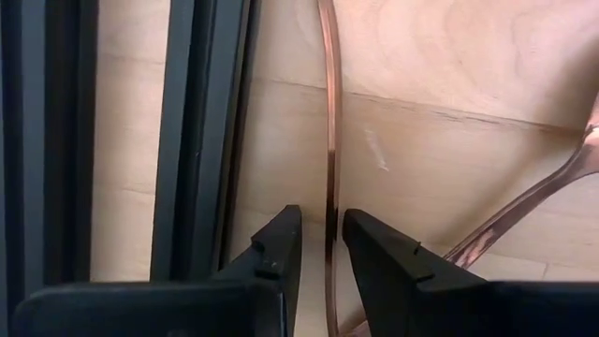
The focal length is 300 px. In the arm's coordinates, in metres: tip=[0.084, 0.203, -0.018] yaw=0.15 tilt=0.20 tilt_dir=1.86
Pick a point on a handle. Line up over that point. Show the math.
Handle: at (329, 233)
Where the gripper would land: (330, 224)
Offset right in the image ≈ -0.001 m
Offset up in the image ≈ 0.000 m
Image right, in the arm's axes = (cos(yaw), sin(yaw)) = (cos(0.15), sin(0.15)) = (0.989, 0.149)
Image up, in the arm's axes = (-sin(yaw), cos(yaw)) = (-0.149, 0.989)
Move = offset right × image right + offset up × image up = -0.001 × (0.989, 0.149) + 0.000 × (-0.149, 0.989) = (-0.001, 0.000) m
New position = tip + move = (0.084, 0.203) + (-0.001, 0.000) = (0.083, 0.203) m
Distance to move = √((-0.001)² + 0.000²) = 0.001 m
Lined up already (within 0.02 m)? 0.001 < 0.02, so yes
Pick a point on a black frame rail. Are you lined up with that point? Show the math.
Black frame rail: at (202, 140)
Where the gripper would land: (330, 224)
Offset right in the image ≈ -0.037 m
Offset up in the image ≈ 0.032 m
Image right, in the arm's axes = (cos(yaw), sin(yaw)) = (cos(0.15), sin(0.15)) = (0.989, 0.149)
Image up, in the arm's axes = (-sin(yaw), cos(yaw)) = (-0.149, 0.989)
Move = offset right × image right + offset up × image up = -0.037 × (0.989, 0.149) + 0.032 × (-0.149, 0.989) = (-0.041, 0.026) m
New position = tip + move = (0.084, 0.203) + (-0.041, 0.026) = (0.043, 0.229) m
Distance to move = √((-0.041)² + 0.026²) = 0.049 m
Lined up (within 0.02 m)? 0.049 ≥ 0.02, so no
